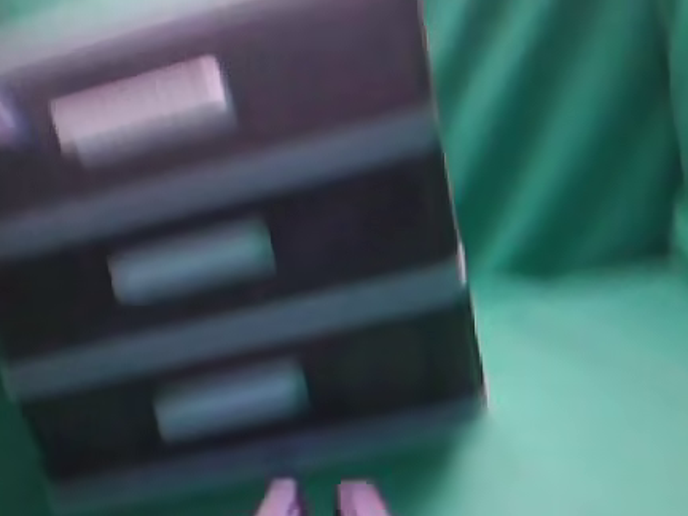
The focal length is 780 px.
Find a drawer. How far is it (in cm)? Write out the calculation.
Pixel: (142, 109)
Edges: (145, 12), (176, 170)
Size in the image = √((176 − 145)² + (170 − 12)²) = 161 px
True size ≈ 9.1 cm
Depth = focal length × true size ÷ size in the image = 780 × 9.1 ÷ 161 = 44.1 cm
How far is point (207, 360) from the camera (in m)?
0.531
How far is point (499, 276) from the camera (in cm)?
71.8
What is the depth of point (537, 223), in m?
0.692
